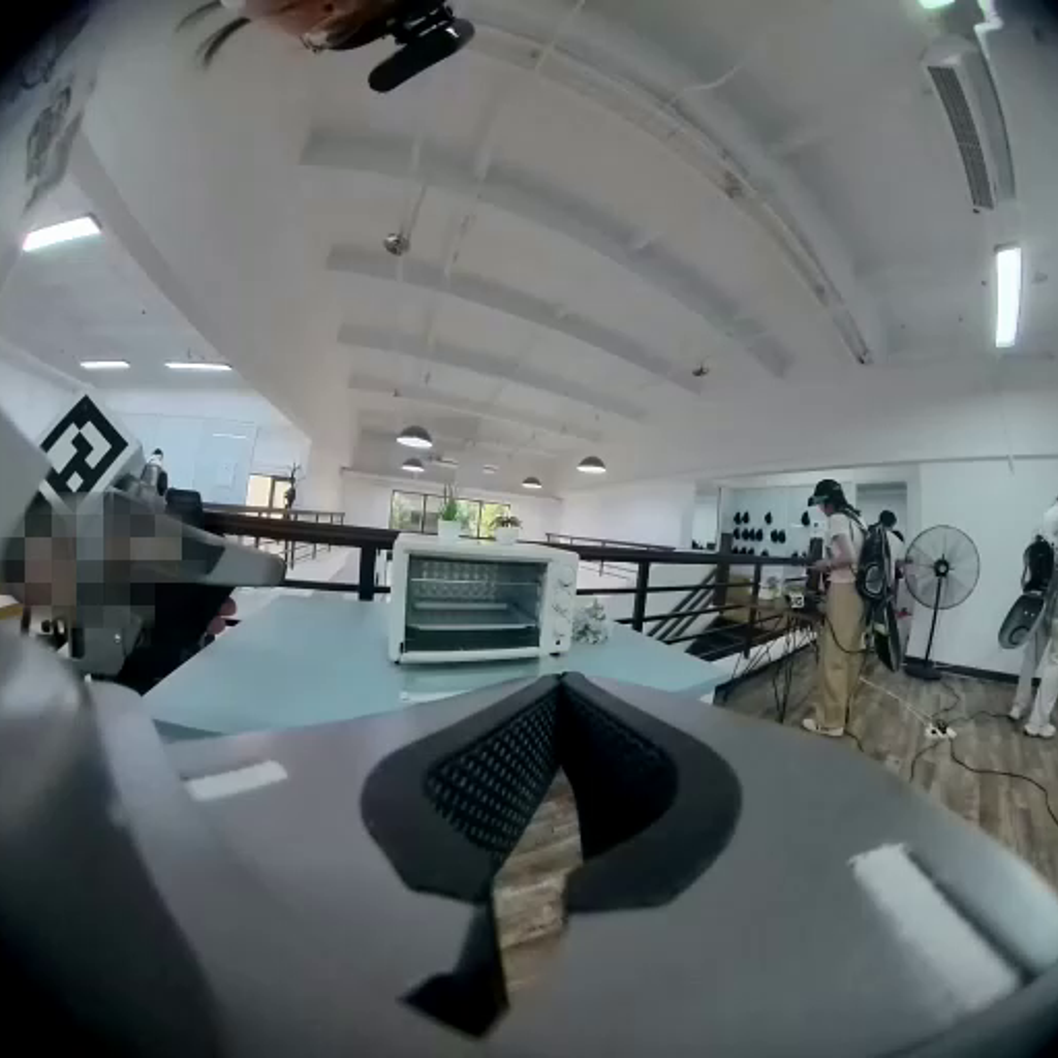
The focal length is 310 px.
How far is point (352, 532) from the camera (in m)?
1.033
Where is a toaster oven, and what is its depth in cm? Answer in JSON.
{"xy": [478, 598], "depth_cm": 88.2}
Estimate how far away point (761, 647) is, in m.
2.641
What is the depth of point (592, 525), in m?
5.800
